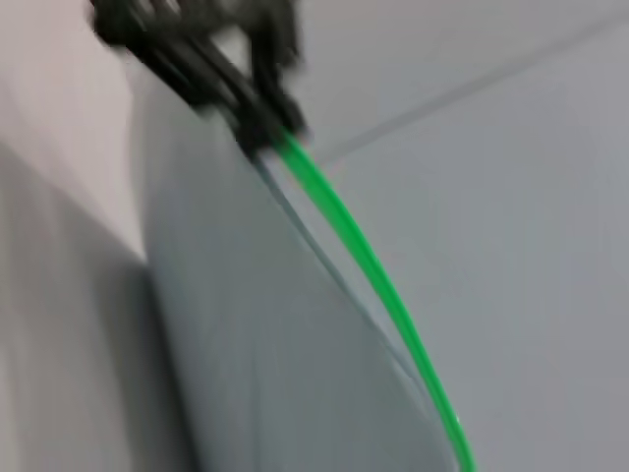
The distance from the camera to the spot at pixel [507, 146] is 0.47 m.
The spot at pixel [528, 138] appears at a camera distance of 0.47 m.
In the real scene, the spot at pixel [528, 138] and the spot at pixel [603, 421] are separated by 0.22 m, point to point.
In this image, the depth of the spot at pixel [568, 283] is roughly 0.42 m.
The spot at pixel [603, 421] lies at roughly 0.38 m from the camera.
In the real scene, the spot at pixel [406, 64] and the spot at pixel [579, 383] are separated by 0.29 m, point to point.
Of the spot at pixel [548, 399] and the spot at pixel [406, 64], the shallower in depth is the spot at pixel [548, 399].
